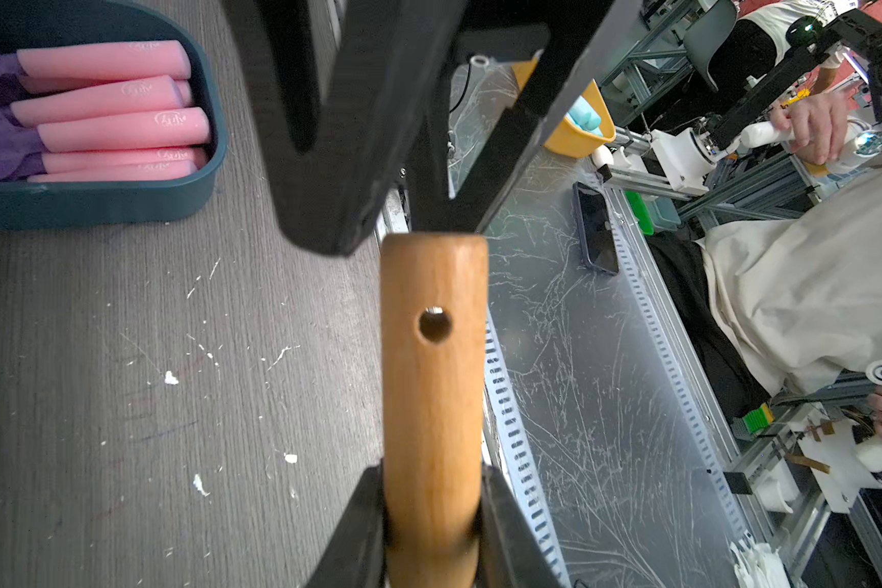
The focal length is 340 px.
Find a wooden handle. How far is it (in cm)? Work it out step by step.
Location: (428, 364)
Edges: (383, 421), (482, 423)
Size in the image = sqrt((482 - 383)^2 + (423 - 421)^2) = 99 px
Physical size ≈ 1.8 cm
Depth = focal length * physical size / size in the image = 340 * 1.8 / 99 = 6.2 cm
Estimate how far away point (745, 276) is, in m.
0.72
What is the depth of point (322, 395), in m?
0.30
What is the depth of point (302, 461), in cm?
27.3
